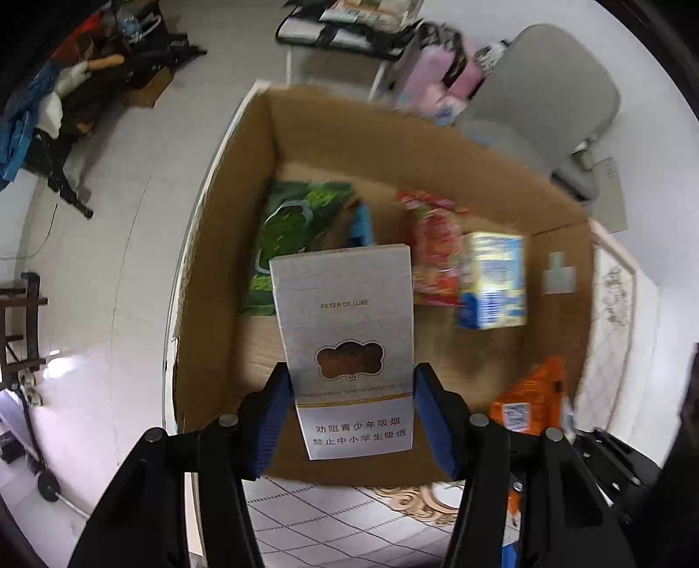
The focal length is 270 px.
To push the open cardboard box at (x=209, y=279) off the farther of the photo's left and right edges, which side of it do I poke, right or left?
(a) left
(b) right
Answer: (a)
Which side edge of the image, left or right, would the open cardboard box at (x=209, y=279) reach first if pushed sideways along the shortest route out?
(a) right
(b) left
Answer: (b)
